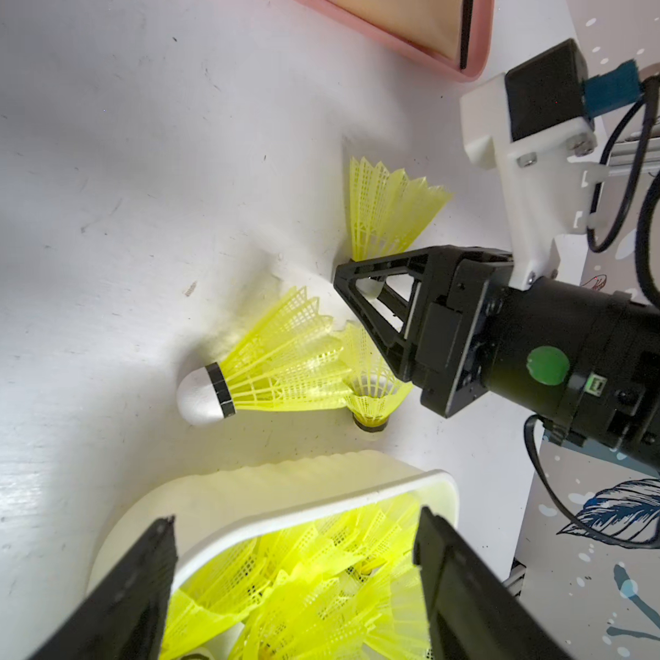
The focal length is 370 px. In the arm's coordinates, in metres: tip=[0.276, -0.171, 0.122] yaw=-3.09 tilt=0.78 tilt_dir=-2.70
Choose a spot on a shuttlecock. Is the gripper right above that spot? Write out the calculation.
Shuttlecock: at (282, 369)
Going straight down, the gripper lands at: (148, 404)
Error right in the image ≈ 0.054 m
Error up in the image ≈ 0.012 m
Image right, in the arm's axes = (cos(yaw), sin(yaw)) = (cos(-3.09), sin(-3.09)) = (-0.999, -0.052)
Image up, in the arm's axes = (-sin(yaw), cos(yaw)) = (0.052, -0.999)
Move = error right · image right + error up · image up = 0.054 · (-0.999, -0.052) + 0.012 · (0.052, -0.999) = (-0.053, -0.015) m
Goal = tip + move = (0.276, -0.171) + (-0.053, -0.015) = (0.223, -0.186) m
Distance to move = √((-0.053)² + (-0.015)²) = 0.055 m
Lined up (within 0.02 m)? 0.055 ≥ 0.02, so no
